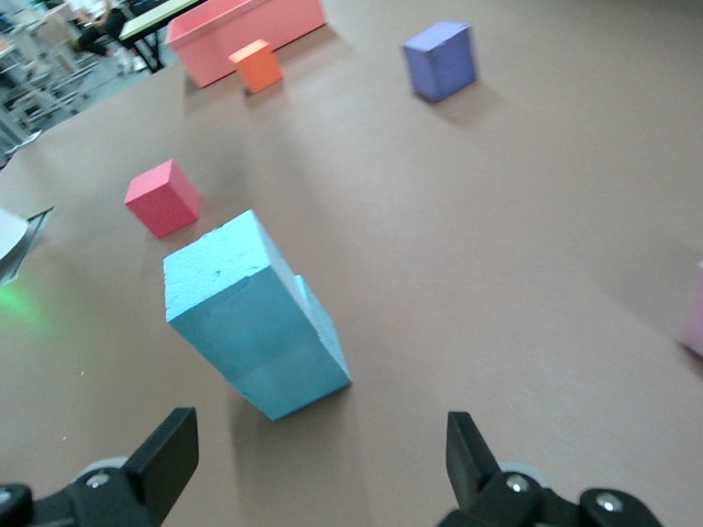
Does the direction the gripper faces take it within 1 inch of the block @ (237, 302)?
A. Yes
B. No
B
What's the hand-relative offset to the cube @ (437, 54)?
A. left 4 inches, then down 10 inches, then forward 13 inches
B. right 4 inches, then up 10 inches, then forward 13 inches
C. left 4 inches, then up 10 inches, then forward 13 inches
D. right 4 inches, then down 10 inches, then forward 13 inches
B
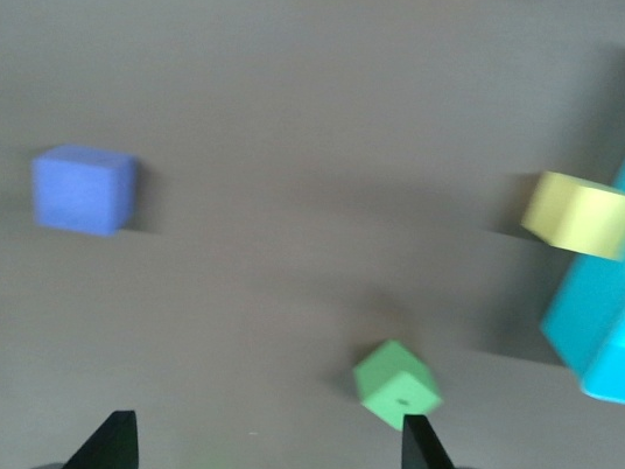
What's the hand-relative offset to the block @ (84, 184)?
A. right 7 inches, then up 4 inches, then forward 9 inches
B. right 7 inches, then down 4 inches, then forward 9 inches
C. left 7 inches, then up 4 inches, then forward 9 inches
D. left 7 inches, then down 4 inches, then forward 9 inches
C
